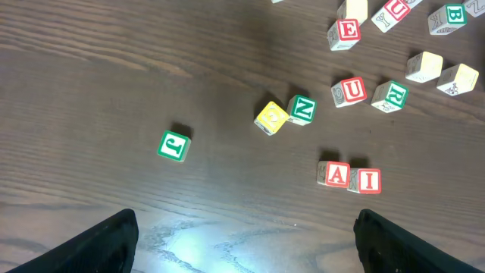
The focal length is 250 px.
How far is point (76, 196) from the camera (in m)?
0.303
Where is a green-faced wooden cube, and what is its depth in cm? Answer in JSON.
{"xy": [176, 142], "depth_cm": 29.0}
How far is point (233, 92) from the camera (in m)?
0.334
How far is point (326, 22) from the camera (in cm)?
35.7
